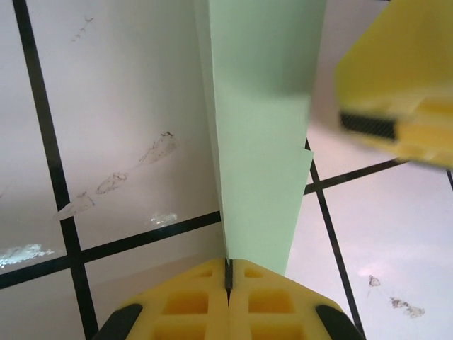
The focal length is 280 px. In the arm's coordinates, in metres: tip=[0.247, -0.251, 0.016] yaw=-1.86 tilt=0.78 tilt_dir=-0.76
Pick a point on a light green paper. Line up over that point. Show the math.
Light green paper: at (265, 42)
Going straight down, the gripper lands at: (218, 270)
Gap right in the image ≈ 0.022 m
Gap up in the image ≈ 0.101 m
Image right, in the arm's axes = (cos(yaw), sin(yaw)) = (cos(-1.86), sin(-1.86)) = (-0.285, -0.958)
Image up, in the arm's axes = (-sin(yaw), cos(yaw)) = (0.958, -0.285)
Move = gap right × image right + gap up × image up = 0.022 × (-0.285, -0.958) + 0.101 × (0.958, -0.285) = (0.090, -0.050) m
Goal = tip + move = (0.247, -0.251) + (0.090, -0.050) = (0.337, -0.301) m
Distance to move = √(0.090² + (-0.050)²) = 0.103 m
Lined up before the move (within 0.02 m)? 0.103 ≥ 0.02, so no
